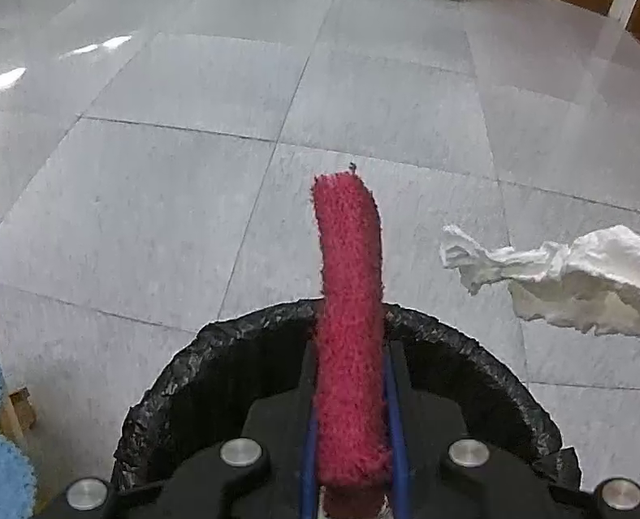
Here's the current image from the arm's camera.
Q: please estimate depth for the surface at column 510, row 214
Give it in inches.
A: 38 inches
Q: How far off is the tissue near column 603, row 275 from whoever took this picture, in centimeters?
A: 14 centimeters
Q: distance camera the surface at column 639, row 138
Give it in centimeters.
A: 128 centimeters
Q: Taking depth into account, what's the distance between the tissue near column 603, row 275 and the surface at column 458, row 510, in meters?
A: 0.10 meters
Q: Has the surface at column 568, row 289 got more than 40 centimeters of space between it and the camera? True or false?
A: False
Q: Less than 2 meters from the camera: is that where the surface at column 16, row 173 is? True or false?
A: True
